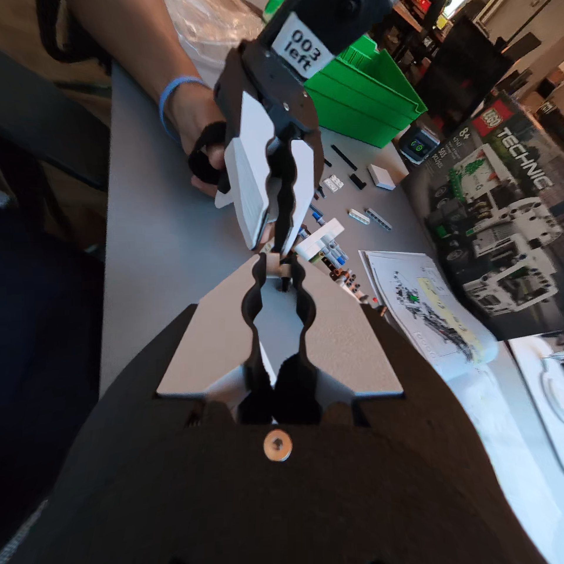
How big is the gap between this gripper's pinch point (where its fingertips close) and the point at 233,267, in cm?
9.7

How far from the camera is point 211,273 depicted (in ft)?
0.73

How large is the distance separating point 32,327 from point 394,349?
11.44 inches

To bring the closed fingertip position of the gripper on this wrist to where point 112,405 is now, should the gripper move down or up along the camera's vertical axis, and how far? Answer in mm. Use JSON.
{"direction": "down", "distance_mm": 47}

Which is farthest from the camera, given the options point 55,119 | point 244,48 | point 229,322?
point 55,119

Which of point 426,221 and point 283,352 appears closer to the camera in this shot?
point 283,352

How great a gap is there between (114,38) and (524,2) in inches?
284.29

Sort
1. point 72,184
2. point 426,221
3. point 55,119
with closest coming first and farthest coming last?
point 55,119, point 426,221, point 72,184

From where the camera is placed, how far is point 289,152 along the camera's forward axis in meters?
0.17

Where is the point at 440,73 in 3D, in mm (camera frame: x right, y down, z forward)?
(867, -1139, 1293)

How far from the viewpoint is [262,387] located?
197mm

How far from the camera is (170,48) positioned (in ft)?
0.80

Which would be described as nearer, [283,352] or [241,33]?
[283,352]

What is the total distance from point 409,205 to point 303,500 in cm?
55.8

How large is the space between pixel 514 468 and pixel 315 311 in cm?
40.8

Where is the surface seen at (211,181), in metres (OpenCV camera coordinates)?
(-0.058, -0.082, 0.194)

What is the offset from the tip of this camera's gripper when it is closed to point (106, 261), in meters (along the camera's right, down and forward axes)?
(-0.137, -0.001, 0.034)

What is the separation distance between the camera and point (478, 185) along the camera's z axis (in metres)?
0.39

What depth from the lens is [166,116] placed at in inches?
9.92

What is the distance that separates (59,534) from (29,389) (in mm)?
243

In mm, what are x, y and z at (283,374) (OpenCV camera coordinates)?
(1, 82, 211)

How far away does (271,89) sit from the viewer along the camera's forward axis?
0.17m

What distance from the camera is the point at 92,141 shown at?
0.861ft

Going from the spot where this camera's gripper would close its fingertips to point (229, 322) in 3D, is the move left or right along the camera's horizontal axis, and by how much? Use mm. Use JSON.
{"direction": "left", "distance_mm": 18}

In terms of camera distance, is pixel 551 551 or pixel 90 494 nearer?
pixel 90 494

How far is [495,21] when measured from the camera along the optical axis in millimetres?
4285

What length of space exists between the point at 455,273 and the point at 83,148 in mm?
557
